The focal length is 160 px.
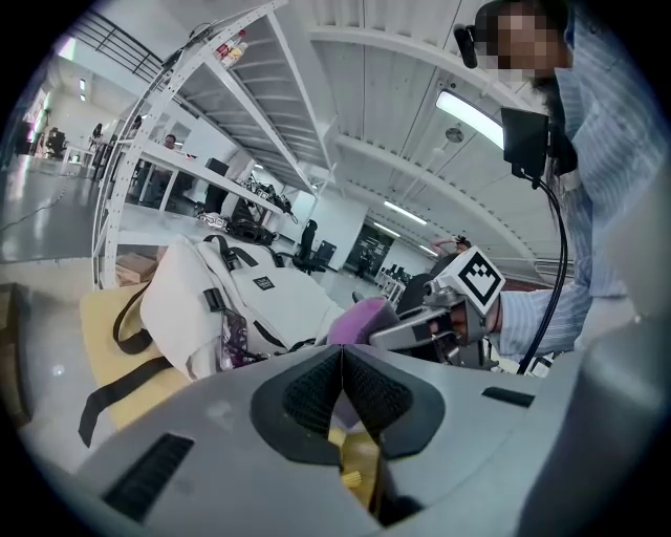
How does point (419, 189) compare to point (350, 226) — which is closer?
point (419, 189)

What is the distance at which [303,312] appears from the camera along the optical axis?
294 mm

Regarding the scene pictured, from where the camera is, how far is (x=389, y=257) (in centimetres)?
477.0

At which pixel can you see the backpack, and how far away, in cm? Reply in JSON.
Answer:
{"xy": [262, 304], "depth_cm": 23.9}

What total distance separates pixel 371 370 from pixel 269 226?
2.48 meters

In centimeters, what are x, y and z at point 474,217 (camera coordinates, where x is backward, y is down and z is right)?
(-257.8, -103.5, 276.7)

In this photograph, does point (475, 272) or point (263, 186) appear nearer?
point (475, 272)

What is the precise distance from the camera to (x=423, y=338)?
0.17 meters

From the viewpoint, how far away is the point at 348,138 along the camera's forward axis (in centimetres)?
245.6

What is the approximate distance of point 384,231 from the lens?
473.4 cm

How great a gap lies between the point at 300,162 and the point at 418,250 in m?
4.12

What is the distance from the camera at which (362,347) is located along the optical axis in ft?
0.33

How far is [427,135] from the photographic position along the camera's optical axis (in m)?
1.66

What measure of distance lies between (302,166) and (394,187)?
7.888ft

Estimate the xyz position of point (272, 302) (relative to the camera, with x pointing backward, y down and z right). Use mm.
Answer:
(-259, 59, -115)

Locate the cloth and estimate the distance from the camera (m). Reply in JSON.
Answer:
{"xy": [358, 318], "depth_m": 0.213}

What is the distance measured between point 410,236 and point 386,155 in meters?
2.72

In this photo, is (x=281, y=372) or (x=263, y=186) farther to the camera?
(x=263, y=186)

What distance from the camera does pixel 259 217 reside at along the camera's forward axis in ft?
13.07
